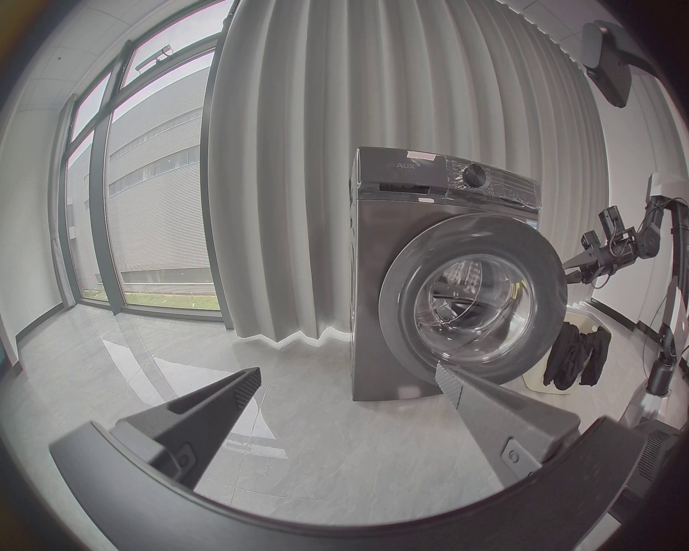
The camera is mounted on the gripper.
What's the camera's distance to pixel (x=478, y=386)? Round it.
Depth: 0.06 meters.

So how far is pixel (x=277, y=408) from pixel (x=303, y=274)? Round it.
That's roughly 0.60 meters.

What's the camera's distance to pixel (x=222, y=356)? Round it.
About 0.86 meters.

